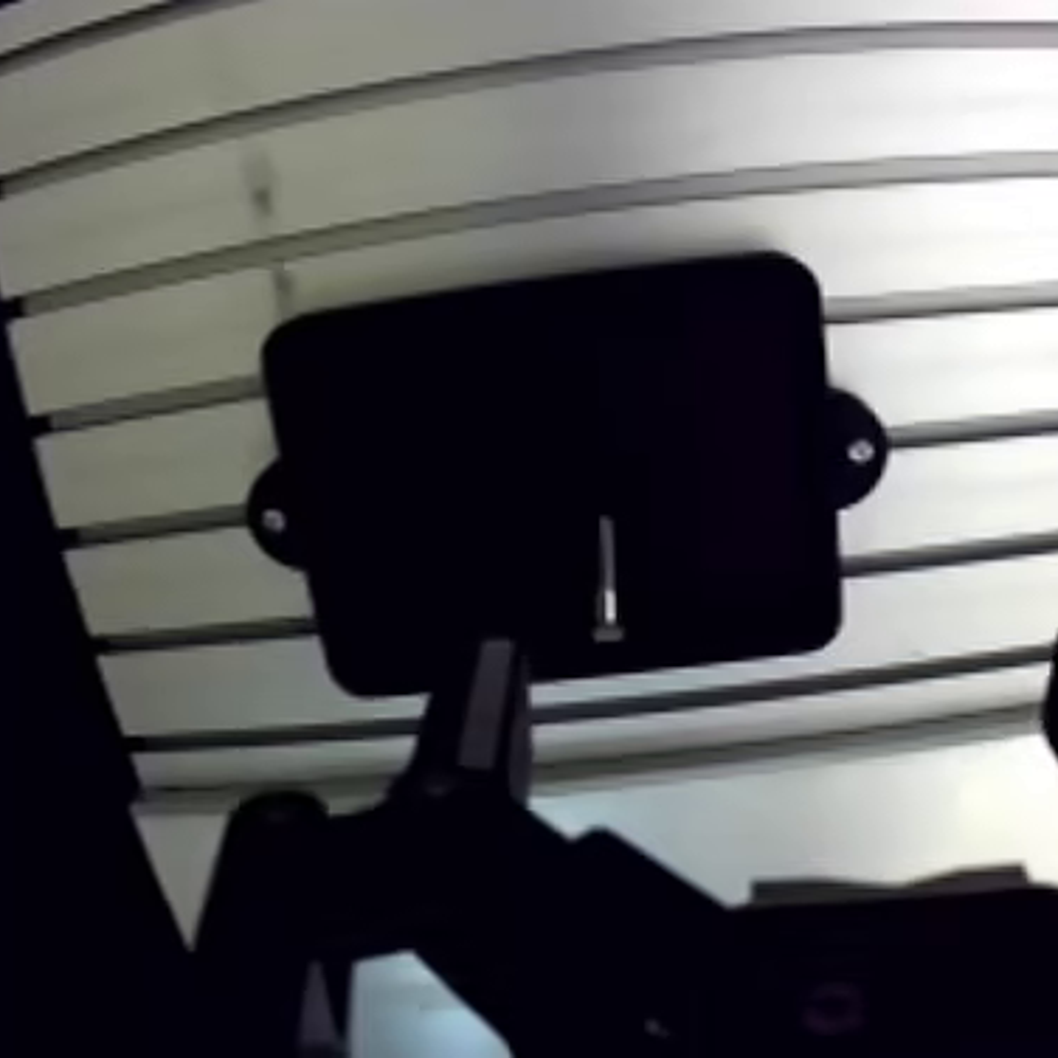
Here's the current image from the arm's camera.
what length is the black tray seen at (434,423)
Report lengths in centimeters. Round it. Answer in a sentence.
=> Along its longest axis, the black tray seen at (434,423) measures 24 cm.
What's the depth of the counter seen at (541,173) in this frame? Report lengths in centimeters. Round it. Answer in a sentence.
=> The distance from the camera to the counter seen at (541,173) is 37 cm.
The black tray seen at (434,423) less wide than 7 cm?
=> No
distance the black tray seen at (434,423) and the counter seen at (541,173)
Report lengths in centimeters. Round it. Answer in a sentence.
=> The distance of the black tray seen at (434,423) from the counter seen at (541,173) is about 10 cm.
